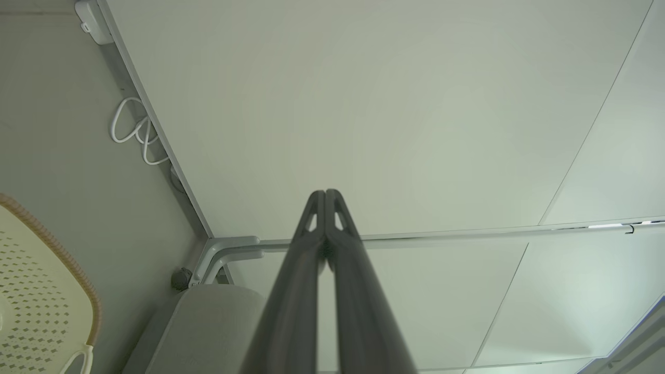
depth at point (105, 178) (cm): 58.6
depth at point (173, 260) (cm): 80.4
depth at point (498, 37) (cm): 56.2
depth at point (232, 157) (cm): 73.4
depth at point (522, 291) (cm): 103.7
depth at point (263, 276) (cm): 105.5
